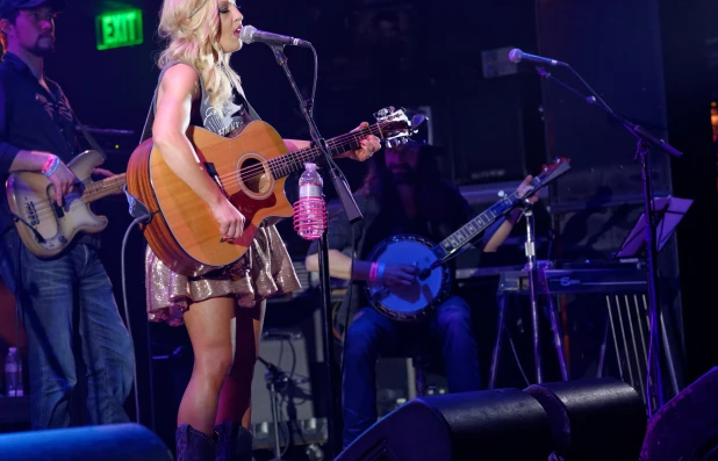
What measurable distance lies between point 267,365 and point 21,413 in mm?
1498

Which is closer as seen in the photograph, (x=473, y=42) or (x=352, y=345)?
(x=352, y=345)

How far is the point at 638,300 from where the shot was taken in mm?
5865

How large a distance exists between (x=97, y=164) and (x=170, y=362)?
63.7 inches

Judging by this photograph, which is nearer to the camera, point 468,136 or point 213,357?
point 213,357

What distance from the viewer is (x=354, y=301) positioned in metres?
5.88

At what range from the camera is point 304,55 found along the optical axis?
781cm

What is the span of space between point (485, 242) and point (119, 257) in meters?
2.26

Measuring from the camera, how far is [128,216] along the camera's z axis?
20.2ft

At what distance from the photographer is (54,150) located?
4874 mm

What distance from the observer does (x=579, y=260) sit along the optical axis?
584 centimetres

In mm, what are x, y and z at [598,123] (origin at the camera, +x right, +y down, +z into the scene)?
(1466, -653, 6063)

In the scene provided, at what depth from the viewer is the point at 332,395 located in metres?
3.34

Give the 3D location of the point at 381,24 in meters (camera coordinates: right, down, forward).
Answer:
(0.18, -1.63, 7.92)

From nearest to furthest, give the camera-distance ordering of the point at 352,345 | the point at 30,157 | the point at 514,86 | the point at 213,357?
the point at 213,357 → the point at 30,157 → the point at 352,345 → the point at 514,86

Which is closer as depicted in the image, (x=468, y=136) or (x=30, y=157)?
(x=30, y=157)

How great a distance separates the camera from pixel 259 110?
768 cm

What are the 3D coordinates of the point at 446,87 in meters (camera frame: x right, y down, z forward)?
(0.69, -1.12, 7.84)

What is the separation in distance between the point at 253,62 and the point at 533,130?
222cm

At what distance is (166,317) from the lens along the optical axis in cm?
351

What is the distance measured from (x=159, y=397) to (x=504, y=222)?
231cm

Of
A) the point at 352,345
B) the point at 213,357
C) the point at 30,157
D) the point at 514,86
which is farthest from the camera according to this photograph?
the point at 514,86

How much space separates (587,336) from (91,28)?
4131mm
